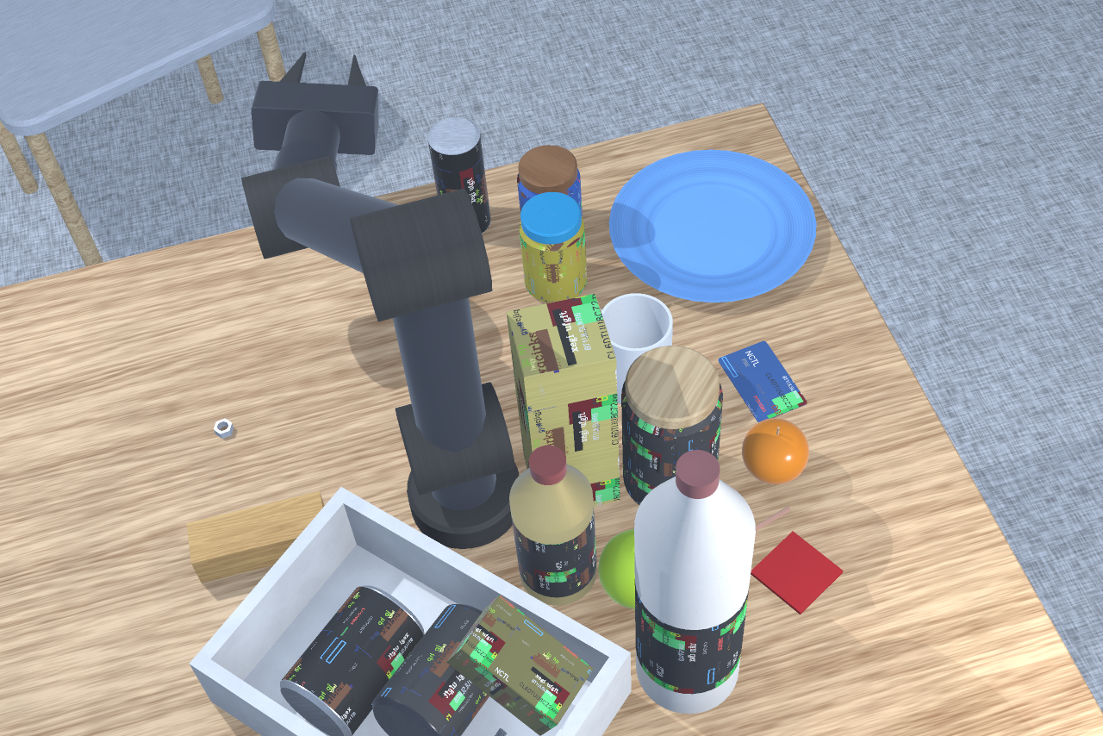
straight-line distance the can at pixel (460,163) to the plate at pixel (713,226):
0.28 m
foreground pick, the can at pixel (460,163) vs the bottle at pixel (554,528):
the bottle
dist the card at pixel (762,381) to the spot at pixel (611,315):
0.16 m
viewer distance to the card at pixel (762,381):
1.41 m
